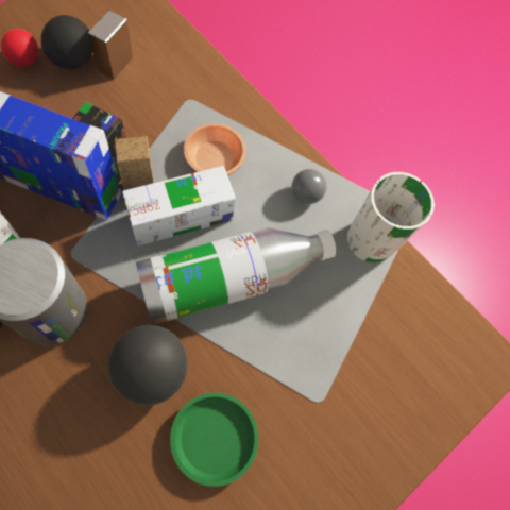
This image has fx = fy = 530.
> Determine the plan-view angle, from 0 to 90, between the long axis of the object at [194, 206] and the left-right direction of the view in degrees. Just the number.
19
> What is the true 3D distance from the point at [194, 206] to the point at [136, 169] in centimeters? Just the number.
7.0
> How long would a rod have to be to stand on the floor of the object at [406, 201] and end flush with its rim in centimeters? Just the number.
8.9
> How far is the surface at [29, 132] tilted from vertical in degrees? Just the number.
89
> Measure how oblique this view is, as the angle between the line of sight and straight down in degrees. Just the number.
22
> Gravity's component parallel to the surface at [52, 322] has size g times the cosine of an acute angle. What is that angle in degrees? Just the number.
0
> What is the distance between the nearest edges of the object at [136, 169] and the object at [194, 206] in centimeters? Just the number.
1.1
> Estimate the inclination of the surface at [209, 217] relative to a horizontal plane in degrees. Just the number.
90
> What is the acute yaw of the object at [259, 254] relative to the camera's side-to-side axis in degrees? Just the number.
18
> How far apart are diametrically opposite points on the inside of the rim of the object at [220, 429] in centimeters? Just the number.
7.5
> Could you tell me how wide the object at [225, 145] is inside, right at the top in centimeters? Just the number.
6.4
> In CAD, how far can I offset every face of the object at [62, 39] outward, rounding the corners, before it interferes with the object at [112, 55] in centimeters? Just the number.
0.5
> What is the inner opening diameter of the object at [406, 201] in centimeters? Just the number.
5.7
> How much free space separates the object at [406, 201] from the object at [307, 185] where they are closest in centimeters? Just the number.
4.2
